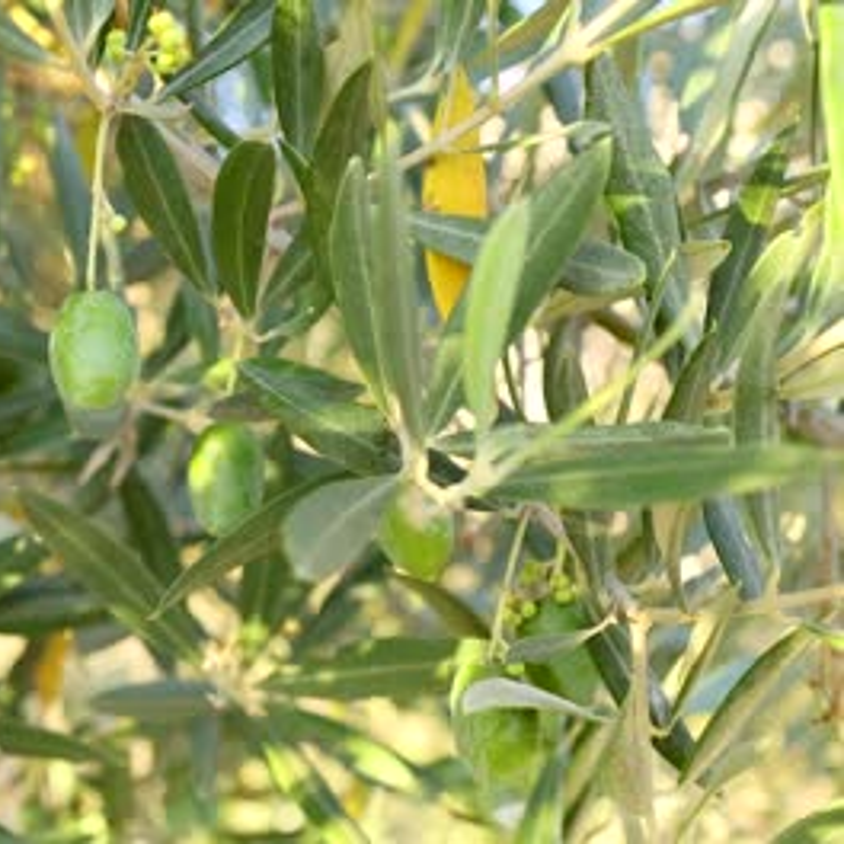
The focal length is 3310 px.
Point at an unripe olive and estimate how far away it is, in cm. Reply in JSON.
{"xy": [493, 736], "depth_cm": 50.1}
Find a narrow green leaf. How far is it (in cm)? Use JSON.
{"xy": [660, 474], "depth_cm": 43.0}
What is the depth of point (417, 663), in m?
0.586
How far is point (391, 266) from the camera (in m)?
0.419
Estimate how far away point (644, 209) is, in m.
0.510
